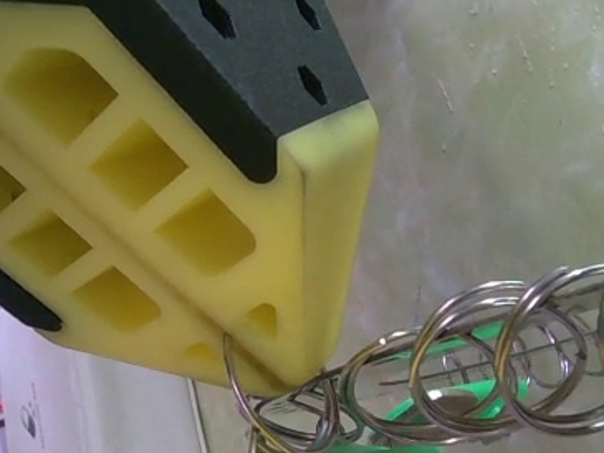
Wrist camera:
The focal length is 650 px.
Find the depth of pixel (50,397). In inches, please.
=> I'd say 17.9 inches.
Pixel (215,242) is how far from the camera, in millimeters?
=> I'd estimate 84 millimeters.
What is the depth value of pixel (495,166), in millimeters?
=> Approximately 263 millimeters.
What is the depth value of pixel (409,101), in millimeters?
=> It's roughly 301 millimeters from the lens.
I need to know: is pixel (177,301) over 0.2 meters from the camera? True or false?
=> false
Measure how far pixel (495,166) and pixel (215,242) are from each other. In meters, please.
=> I get 0.200 meters.
